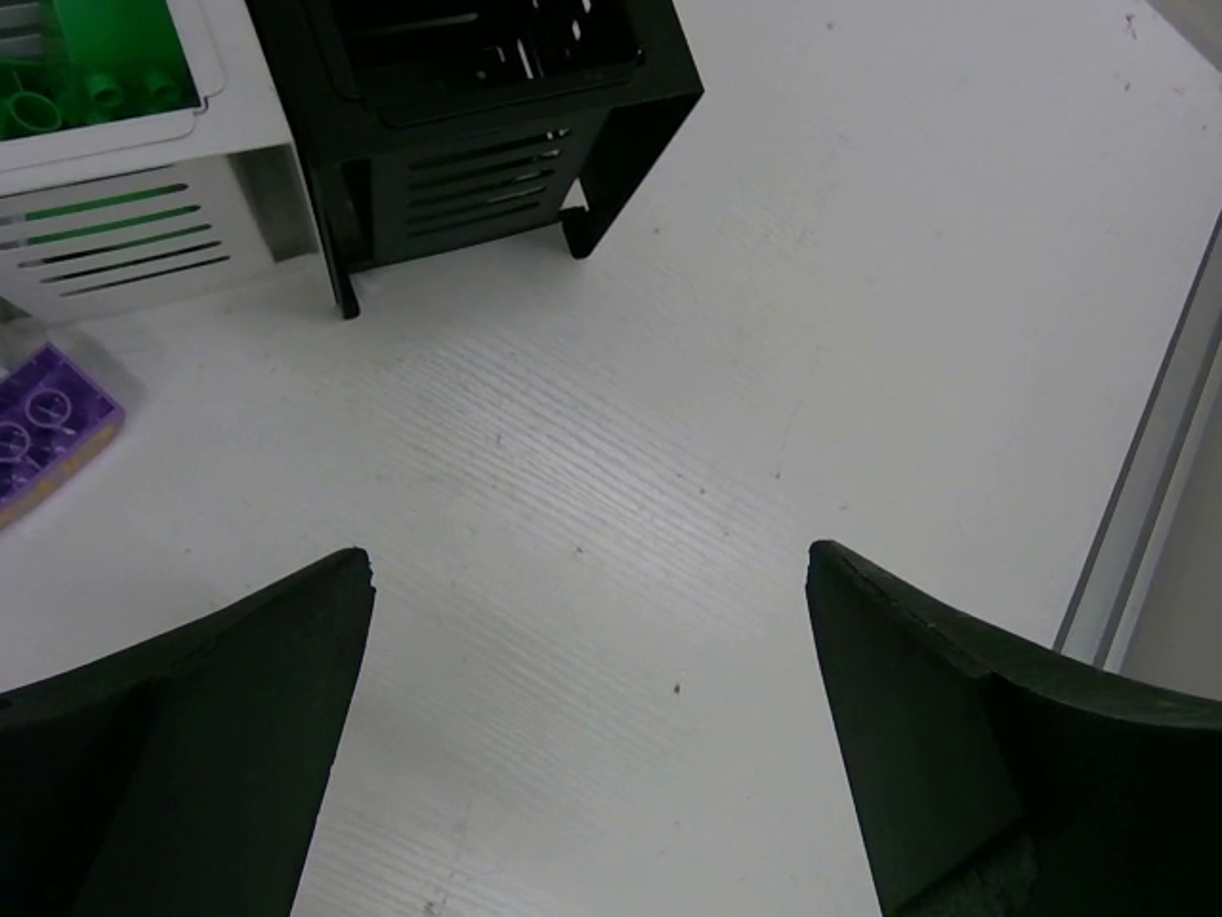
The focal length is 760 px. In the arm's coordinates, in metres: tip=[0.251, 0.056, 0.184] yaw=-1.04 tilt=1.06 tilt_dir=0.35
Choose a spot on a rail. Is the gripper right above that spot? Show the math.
Rail: at (1146, 478)
Going straight down, the gripper lands at: (485, 574)
Error right in the picture ≈ 0.368 m
Error up in the picture ≈ 0.048 m
Picture right, in the arm's axes = (cos(yaw), sin(yaw)) = (cos(-1.04), sin(-1.04)) = (0.506, -0.862)
Picture up, in the arm's axes = (-sin(yaw), cos(yaw)) = (0.862, 0.506)
Move = error right × picture right + error up × picture up = 0.368 × (0.506, -0.862) + 0.048 × (0.862, 0.506) = (0.228, -0.293) m
New position = tip + move = (0.251, 0.056) + (0.228, -0.293) = (0.479, -0.237) m
Distance to move = √(0.228² + (-0.293)²) = 0.371 m
Lined up (within 0.02 m)? 0.371 ≥ 0.02, so no
